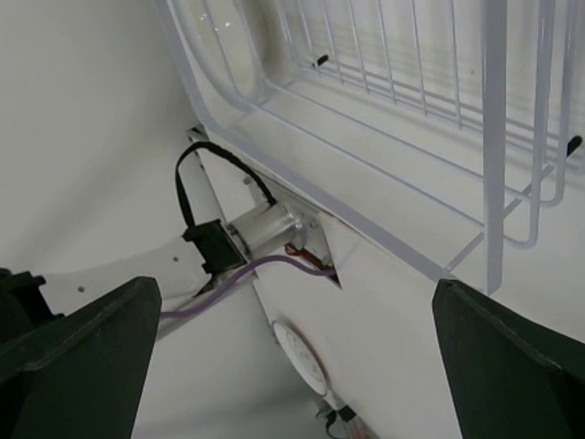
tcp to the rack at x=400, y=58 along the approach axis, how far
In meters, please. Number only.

0.248

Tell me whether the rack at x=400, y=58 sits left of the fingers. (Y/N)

N.

